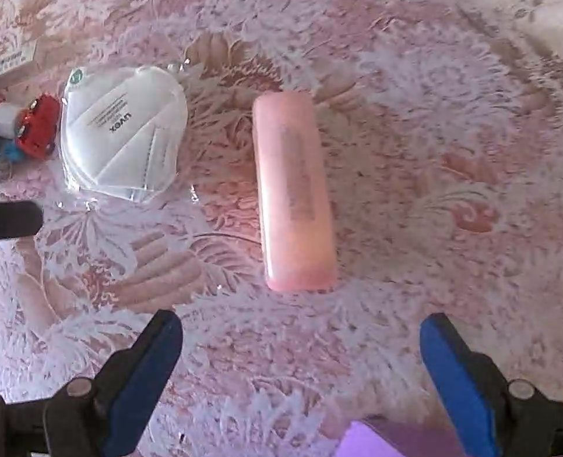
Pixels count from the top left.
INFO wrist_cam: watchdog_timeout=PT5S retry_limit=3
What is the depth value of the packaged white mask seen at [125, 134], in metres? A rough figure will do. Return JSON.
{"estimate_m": 0.23}
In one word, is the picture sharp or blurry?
Blurry
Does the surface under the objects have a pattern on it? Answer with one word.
Yes
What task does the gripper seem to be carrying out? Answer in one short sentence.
It seems to be moving in to pick up a long pink object.
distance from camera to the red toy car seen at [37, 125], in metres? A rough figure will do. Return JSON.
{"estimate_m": 0.23}
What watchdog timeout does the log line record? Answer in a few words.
PT5S (5 seconds)
